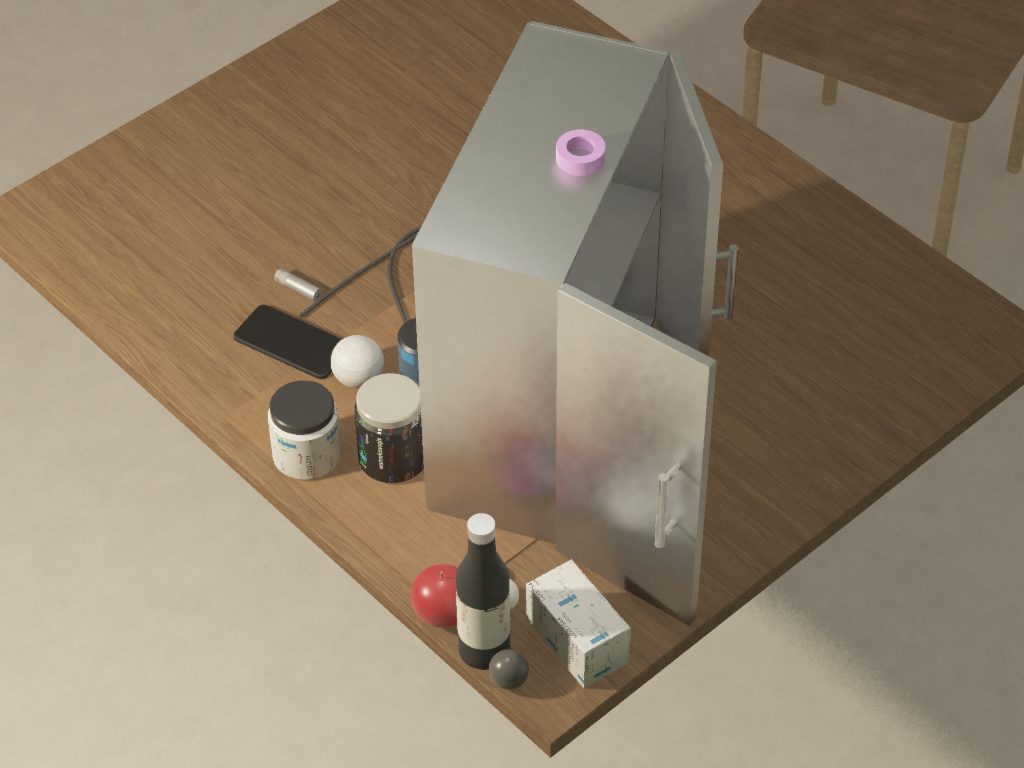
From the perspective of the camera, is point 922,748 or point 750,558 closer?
point 750,558

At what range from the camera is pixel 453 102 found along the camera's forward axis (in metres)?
3.527

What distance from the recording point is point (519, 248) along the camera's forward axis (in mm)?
2700

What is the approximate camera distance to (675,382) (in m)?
2.635

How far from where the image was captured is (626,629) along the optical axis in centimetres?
283.9

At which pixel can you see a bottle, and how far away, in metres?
[482, 596], 2.784 metres

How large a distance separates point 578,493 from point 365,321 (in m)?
0.496

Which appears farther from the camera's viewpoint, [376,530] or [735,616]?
[735,616]

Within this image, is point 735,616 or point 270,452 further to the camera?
point 735,616

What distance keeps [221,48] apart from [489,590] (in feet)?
7.925

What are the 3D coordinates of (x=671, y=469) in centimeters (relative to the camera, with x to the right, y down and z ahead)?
(17.2, 9.2, 272.0)

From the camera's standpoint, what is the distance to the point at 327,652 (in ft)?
13.114

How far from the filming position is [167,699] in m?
3.940

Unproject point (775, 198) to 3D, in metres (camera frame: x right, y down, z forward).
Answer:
(0.355, -0.250, 3.395)

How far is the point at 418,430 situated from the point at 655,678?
1.083 meters

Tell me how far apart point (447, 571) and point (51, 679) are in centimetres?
127.8

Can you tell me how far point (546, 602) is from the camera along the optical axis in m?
2.865

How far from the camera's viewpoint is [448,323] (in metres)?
2.776
